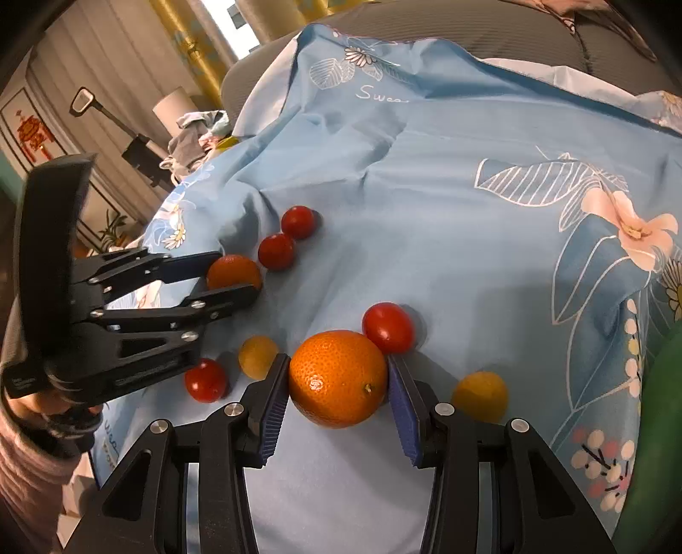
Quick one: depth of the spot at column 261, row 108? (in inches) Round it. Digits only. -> 17
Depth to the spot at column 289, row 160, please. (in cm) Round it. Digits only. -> 30
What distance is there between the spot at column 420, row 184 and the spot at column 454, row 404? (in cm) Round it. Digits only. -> 14
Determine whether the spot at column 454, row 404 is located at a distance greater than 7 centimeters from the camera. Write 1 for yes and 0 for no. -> 1
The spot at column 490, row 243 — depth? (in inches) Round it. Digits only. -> 6
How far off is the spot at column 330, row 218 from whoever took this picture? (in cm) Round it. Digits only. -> 21
